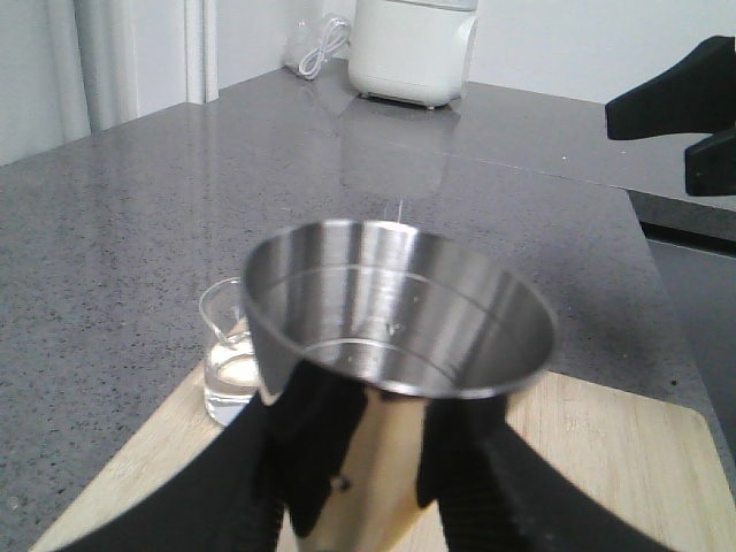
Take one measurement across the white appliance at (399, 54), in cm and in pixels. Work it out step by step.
Actual span ≈ 20.4 cm
Opposite edges: (351, 54), (470, 54)
Span in pixels = 470 − 351 = 119 px
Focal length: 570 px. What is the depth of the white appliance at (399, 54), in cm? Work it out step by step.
Depth = focal length × actual span ÷ span in pixels = 570 × 20.4 ÷ 119 = 97.7 cm
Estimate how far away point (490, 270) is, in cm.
9.6
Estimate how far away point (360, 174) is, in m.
0.665
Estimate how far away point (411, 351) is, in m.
0.108
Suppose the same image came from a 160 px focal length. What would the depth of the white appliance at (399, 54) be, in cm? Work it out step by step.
Depth = focal length × actual span ÷ span in pixels = 160 × 20.4 ÷ 119 = 27.4 cm
